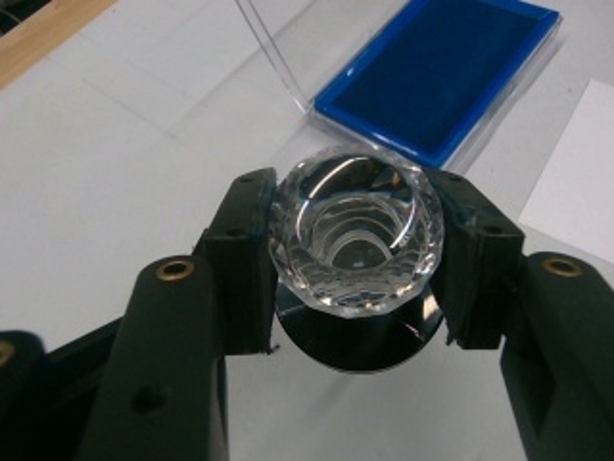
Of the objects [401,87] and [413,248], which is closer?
[413,248]

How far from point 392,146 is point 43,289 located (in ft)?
0.661

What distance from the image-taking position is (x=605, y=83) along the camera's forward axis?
226 mm

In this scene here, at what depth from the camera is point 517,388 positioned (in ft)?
0.250

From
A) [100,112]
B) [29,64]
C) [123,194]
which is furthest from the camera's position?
[29,64]

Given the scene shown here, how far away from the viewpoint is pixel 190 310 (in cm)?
6.8

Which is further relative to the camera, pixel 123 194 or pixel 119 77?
pixel 119 77

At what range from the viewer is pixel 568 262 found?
0.247ft

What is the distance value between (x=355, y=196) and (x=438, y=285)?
0.030 meters

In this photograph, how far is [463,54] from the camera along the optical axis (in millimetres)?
235

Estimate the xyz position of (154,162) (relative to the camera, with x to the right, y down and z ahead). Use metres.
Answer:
(-0.093, -0.042, 0.258)

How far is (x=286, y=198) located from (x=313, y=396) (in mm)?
113

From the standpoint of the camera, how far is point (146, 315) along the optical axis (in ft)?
0.218

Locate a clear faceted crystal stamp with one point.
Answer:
[355,235]

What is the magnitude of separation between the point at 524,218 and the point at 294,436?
14.8 cm

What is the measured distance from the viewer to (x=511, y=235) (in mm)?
78

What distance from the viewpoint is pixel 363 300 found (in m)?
0.089

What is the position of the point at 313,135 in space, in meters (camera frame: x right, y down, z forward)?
(0.004, -0.056, 0.245)
